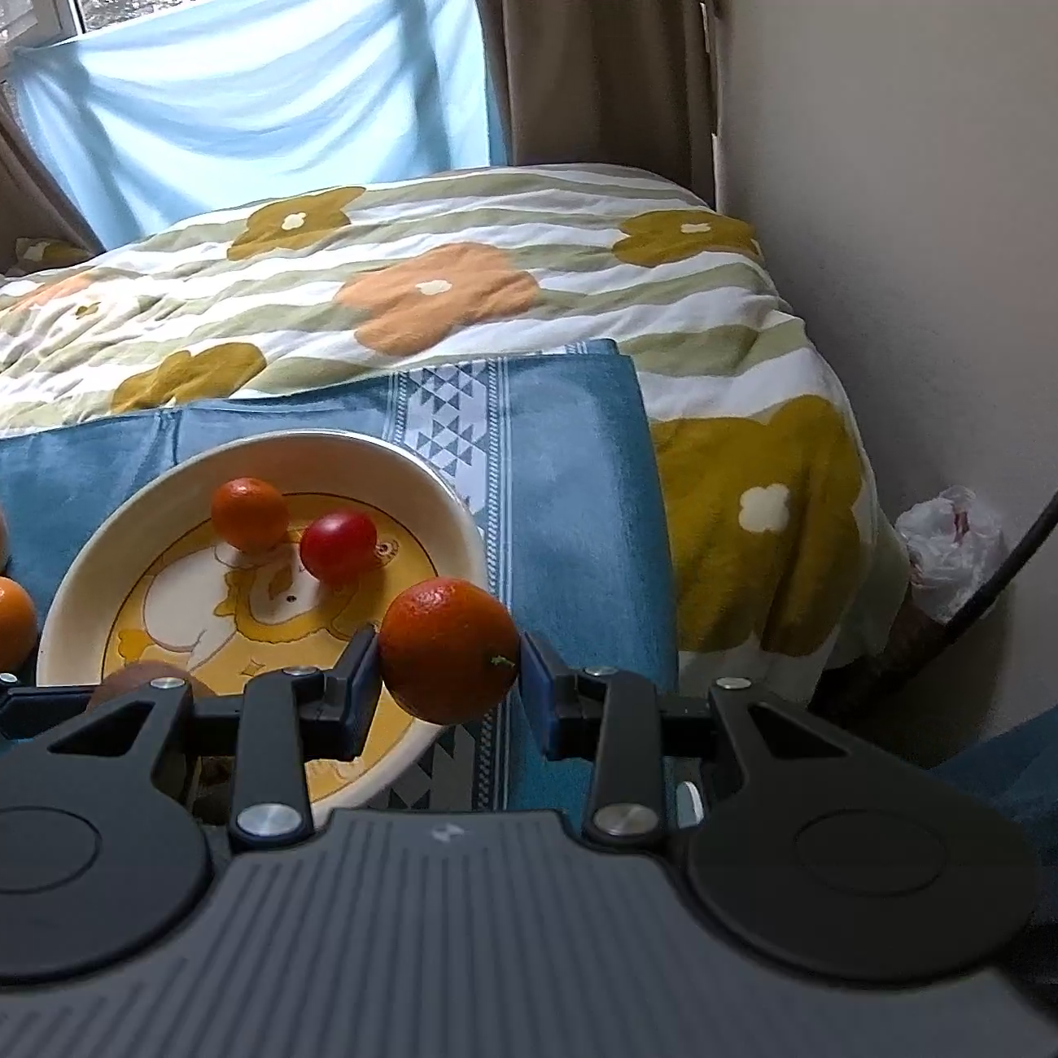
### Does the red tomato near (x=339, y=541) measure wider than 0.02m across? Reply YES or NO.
YES

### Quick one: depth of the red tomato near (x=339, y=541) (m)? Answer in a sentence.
Relative to the camera, the red tomato near (x=339, y=541) sits at a depth of 0.253m.

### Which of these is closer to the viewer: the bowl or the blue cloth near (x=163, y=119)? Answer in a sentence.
Between the bowl and the blue cloth near (x=163, y=119), the one that comes first in depth is the bowl.

